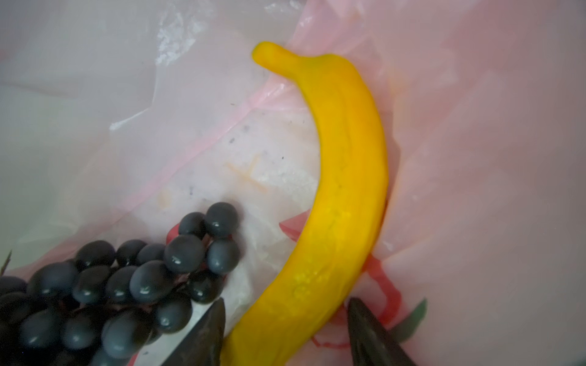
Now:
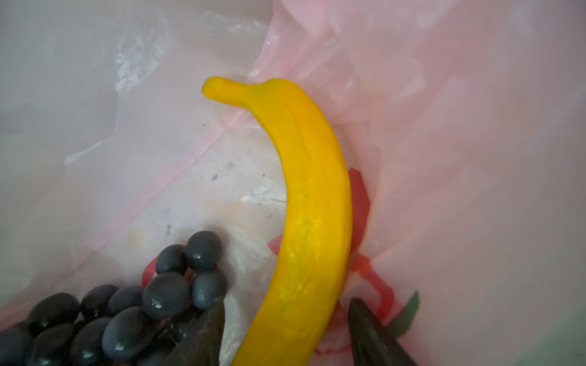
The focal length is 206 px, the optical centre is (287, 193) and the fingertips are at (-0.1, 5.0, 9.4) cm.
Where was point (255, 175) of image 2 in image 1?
[275, 157]
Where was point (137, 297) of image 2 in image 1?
[160, 253]
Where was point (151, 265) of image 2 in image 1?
[175, 228]
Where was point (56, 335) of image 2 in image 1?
[96, 274]
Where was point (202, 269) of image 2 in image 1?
[218, 237]
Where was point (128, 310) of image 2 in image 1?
[152, 262]
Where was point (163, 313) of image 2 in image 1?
[181, 269]
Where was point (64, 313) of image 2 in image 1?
[103, 257]
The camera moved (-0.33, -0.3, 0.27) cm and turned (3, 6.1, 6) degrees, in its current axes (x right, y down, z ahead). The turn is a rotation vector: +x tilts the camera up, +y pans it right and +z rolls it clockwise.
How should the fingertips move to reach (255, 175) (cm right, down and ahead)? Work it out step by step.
Same point in image 1: (275, 157)
Lens distortion: small
With the camera's turn undone = (275, 157) rotated by (-3, -6.1, -6) degrees = (250, 170)
Disparity in x = 250 − 255 = -5 px, too small to triangulate
Depth ≈ 11.8 cm
Right of the camera = (x − centre x) × depth ÷ focal length = (255 − 287) × 11.8 ÷ 206 = -1.8 cm
Down from the camera = (y − centre y) × depth ÷ focal length = (175 − 193) × 11.8 ÷ 206 = -1.0 cm
Offset = (right, down, depth) − fingertips = (-1.8, -1.0, 11.8) − (-0.1, 5.0, 9.4) = (-1.7, -6.0, 2.4) cm
Between the fingers? no
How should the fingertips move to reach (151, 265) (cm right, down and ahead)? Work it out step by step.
Same point in image 1: (175, 228)
Lens distortion: small
With the camera's turn undone = (175, 228) rotated by (-3, -6.1, -6) degrees = (148, 256)
Disparity in y = 256 − 265 = -9 px, too small to triangulate
Depth ≈ 12.3 cm
Right of the camera ≈ -8.1 cm
Down from the camera ≈ 4.0 cm
Offset = (right, down, depth) − fingertips = (-8.1, 4.0, 12.3) − (-0.1, 5.0, 9.4) = (-8.0, -1.0, 2.9) cm
Between the fingers? no
